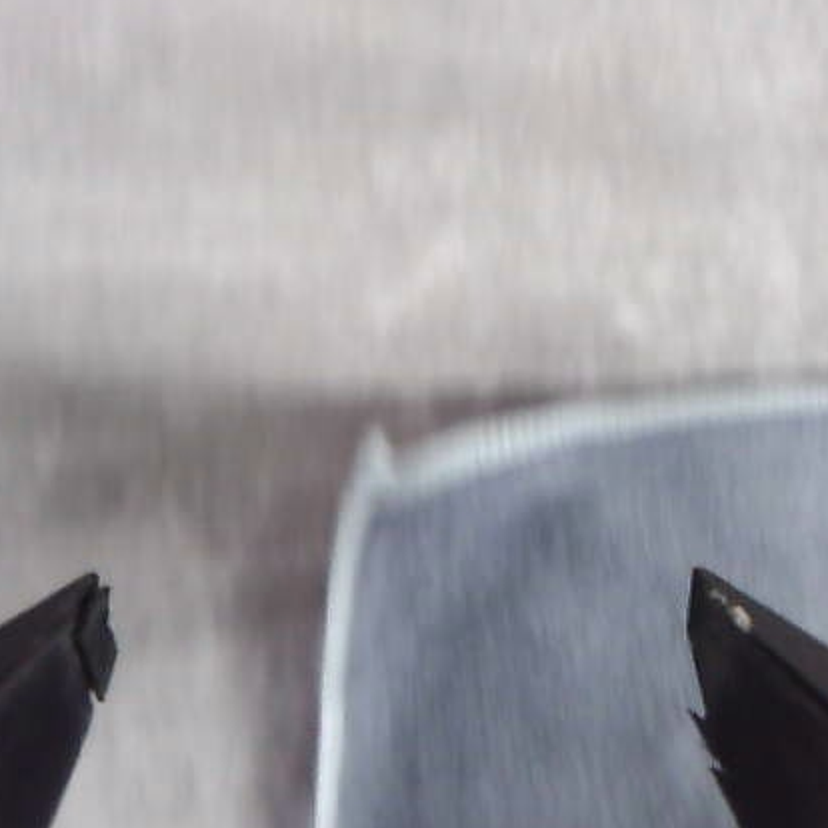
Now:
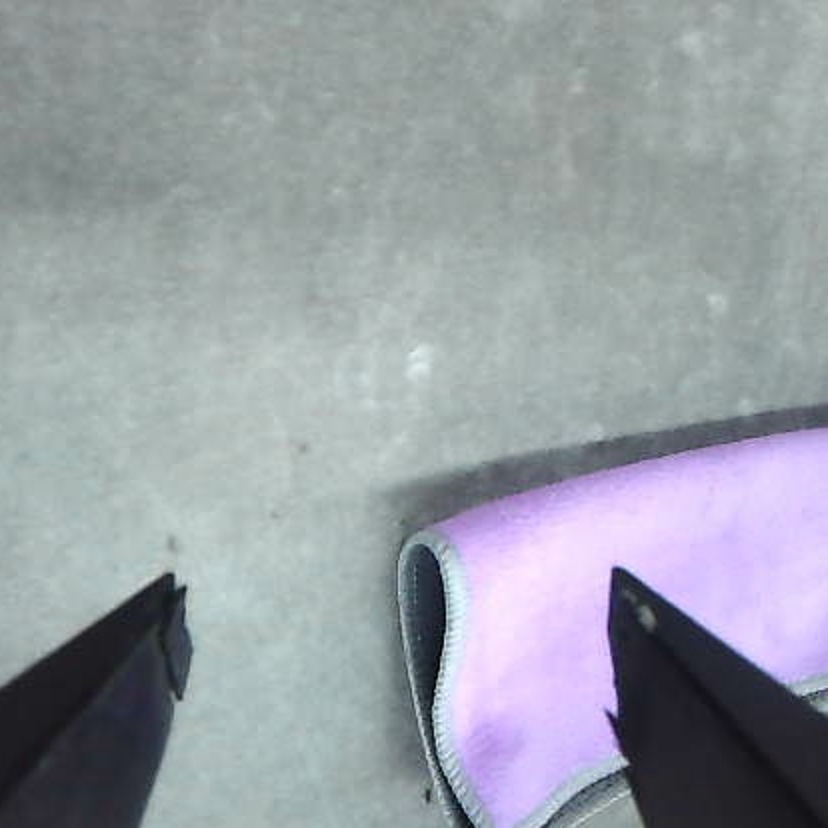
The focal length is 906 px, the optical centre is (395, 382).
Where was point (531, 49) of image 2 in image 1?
[416, 352]
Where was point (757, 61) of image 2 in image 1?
[717, 327]
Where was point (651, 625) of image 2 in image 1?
on the gripper
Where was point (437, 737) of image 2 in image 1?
out of view
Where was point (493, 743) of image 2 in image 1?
out of view
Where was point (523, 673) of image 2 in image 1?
out of view
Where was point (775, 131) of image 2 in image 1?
[761, 406]
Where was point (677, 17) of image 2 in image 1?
[603, 291]
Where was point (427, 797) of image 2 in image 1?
out of view
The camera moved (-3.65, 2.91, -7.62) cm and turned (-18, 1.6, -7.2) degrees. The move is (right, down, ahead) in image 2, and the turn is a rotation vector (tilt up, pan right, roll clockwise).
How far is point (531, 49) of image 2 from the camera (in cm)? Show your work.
Same point in image 1: (416, 352)
Lens distortion: small
With the camera's turn undone = (416, 352) rotated by (18, -1.6, 7.2) degrees = (414, 56)
Disparity in x = 414 - 531 = -117 px
Pixels from centre = 414 - 395 = 19 px
Depth = (focal length * move right - pixels from centre * move ahead) / disparity = (906 * (-3.65) - 19 * (-7.62)) / (-117) = (-3306.9 - (-144.78)) / (-117) = -3162.12 / (-117) = 27.0 cm
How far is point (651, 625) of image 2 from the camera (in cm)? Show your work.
Same point in image 1: it moves with the camera, so can't triangulate
Depth: about 10.8 cm
